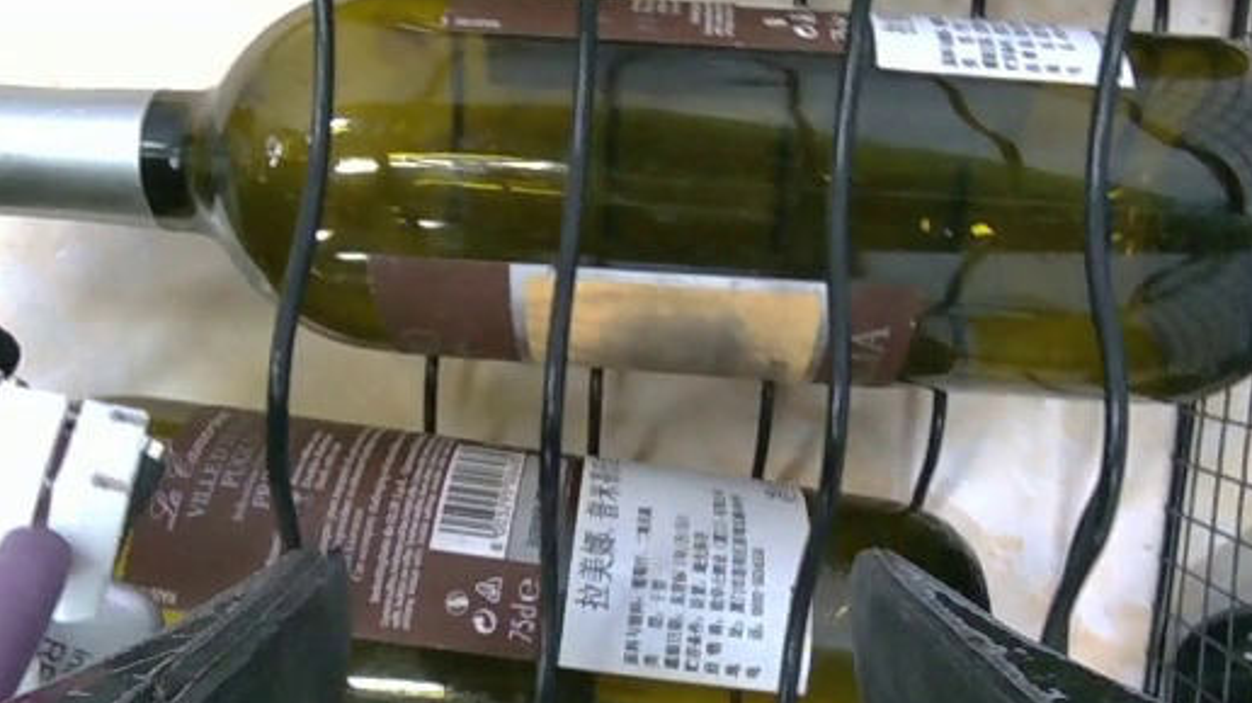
Query: Tell me if the label at [685, 553] would slide into a 2 cm opening without touching the sides. Return JSON.
Result: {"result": false}
Query: How far from the label at [685, 553] is the wine bottle at [700, 292]? In centimeters, please. Return JSON.
Result: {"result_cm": 4.8}
